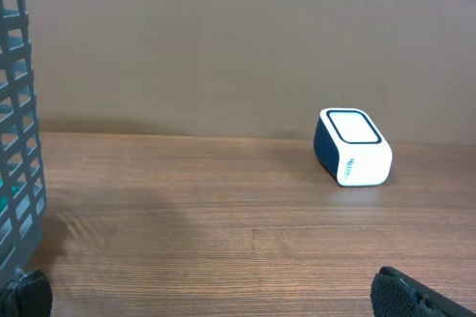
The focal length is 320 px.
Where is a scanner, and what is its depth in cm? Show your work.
Position in the image: (352, 147)
Opposite edges: (313, 147), (390, 147)
Span in pixels = 390 - 313 = 77 px
Real span ≈ 11.8 cm
Depth = focal length · real span / span in pixels = 320 · 11.8 / 77 = 49.0 cm
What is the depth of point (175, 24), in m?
0.528
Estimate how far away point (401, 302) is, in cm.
7.8
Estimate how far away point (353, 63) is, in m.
0.570
